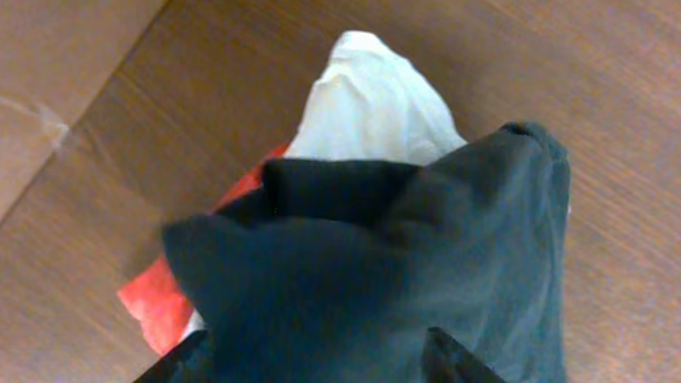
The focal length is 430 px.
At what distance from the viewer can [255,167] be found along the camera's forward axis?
1.042ft

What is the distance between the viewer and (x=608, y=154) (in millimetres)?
325

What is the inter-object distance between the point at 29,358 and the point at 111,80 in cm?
22.2

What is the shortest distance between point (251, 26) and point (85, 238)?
0.209 m

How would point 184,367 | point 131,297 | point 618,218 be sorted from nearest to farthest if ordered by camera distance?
point 184,367 < point 131,297 < point 618,218

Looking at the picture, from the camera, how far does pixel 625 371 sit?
11.92 inches

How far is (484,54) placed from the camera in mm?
335

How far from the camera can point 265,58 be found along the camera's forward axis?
334 mm

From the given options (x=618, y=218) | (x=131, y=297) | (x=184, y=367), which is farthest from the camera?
(x=618, y=218)

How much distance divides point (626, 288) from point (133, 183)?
0.373 m

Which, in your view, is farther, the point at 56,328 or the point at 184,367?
the point at 56,328

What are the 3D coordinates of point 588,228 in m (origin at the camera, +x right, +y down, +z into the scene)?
(0.182, 0.027, 0.317)

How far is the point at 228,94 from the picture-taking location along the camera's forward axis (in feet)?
1.082

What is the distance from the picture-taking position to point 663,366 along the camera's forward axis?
0.304 metres

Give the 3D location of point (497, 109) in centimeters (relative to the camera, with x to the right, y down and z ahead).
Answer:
(11.9, -6.3, 32.9)

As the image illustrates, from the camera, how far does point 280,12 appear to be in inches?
13.37

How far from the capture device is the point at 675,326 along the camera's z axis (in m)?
0.308

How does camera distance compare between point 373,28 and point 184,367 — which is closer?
point 184,367

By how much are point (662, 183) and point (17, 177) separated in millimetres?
487

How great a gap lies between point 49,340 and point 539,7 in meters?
0.454

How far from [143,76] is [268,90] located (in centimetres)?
10.2

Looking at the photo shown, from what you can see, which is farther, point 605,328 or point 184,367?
point 605,328

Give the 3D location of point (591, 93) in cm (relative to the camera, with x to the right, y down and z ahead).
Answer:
(19.1, -7.5, 33.1)
